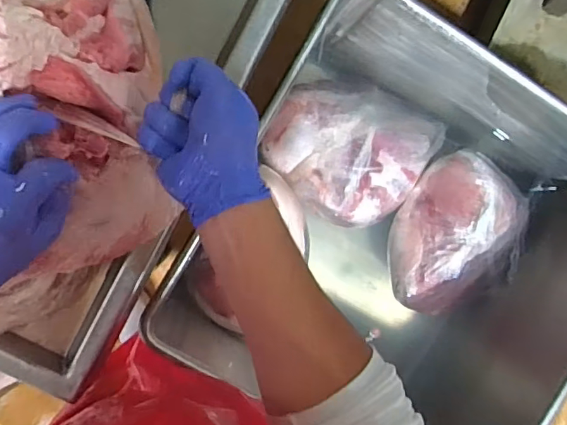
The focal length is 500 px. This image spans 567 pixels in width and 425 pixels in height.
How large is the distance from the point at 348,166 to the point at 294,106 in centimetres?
16.0

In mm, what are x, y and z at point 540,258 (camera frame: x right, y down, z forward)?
(541, 100, 1064)

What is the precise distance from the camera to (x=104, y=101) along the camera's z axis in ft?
1.34

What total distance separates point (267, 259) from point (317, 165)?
2.005 ft

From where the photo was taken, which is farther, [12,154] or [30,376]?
[30,376]

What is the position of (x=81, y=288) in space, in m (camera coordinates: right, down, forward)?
(-0.244, 0.093, 0.600)

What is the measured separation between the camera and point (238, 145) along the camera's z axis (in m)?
0.39

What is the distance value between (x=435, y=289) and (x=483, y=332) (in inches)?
7.80

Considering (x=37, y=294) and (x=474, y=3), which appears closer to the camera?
(x=37, y=294)

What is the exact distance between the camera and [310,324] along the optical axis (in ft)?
1.27

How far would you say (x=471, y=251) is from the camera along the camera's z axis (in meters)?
0.96

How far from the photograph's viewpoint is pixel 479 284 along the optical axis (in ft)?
3.77

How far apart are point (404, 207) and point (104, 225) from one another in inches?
27.15

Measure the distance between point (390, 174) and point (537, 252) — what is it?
0.38 meters

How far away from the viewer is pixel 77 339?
0.60 meters

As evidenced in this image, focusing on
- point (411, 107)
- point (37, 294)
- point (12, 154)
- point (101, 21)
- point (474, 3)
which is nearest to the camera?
point (12, 154)

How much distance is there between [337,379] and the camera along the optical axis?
0.38 m

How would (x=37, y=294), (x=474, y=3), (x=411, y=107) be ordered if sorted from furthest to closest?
(x=474, y=3), (x=411, y=107), (x=37, y=294)

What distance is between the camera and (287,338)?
0.39m

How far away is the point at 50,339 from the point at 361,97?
0.72 metres

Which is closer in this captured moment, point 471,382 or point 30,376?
point 30,376

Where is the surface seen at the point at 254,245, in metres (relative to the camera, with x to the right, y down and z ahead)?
(-0.023, 0.026, 0.389)

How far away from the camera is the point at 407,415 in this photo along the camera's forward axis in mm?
388
